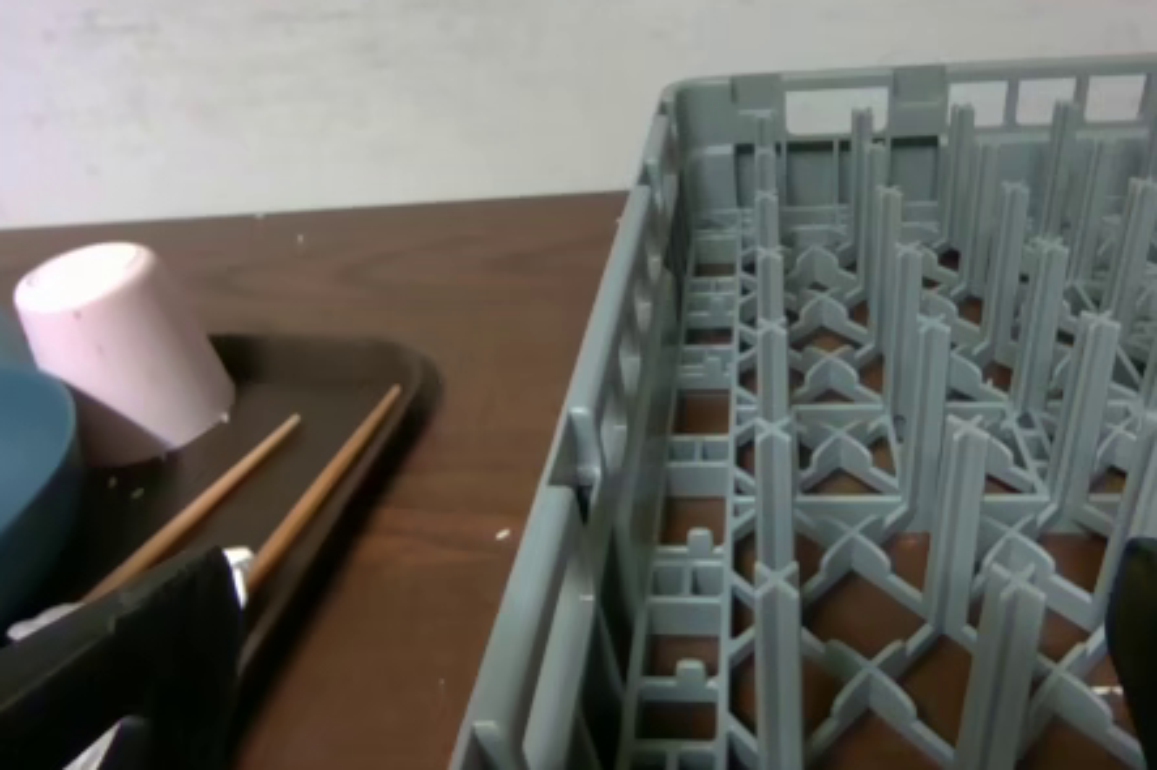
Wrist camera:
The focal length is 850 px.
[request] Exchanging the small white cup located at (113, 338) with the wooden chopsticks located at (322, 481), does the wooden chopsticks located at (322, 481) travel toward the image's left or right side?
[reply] left
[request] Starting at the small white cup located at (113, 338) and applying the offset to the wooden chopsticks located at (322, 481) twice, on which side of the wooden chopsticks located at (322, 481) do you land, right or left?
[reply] right
